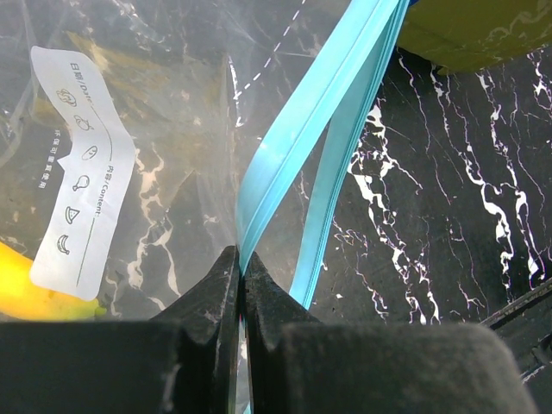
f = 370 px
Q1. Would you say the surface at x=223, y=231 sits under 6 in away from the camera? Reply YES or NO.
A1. NO.

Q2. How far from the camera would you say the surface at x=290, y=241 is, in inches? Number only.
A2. 12.6

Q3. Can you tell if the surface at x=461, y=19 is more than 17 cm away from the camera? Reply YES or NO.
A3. YES.

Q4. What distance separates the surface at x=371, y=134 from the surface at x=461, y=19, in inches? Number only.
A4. 4.4

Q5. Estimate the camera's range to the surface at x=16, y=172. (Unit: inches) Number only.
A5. 9.6

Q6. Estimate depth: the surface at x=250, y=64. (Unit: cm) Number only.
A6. 31.7

